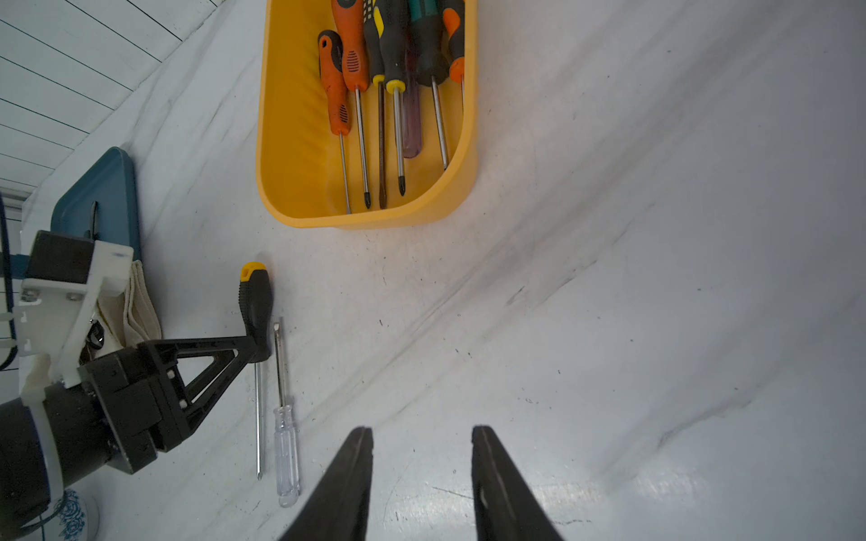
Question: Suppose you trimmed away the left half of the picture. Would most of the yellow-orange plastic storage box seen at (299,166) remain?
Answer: no

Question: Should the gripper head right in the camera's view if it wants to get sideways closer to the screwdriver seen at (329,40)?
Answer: no

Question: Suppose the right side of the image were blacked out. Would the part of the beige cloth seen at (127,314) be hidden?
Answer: no

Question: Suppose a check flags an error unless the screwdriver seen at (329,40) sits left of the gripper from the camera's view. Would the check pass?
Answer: yes

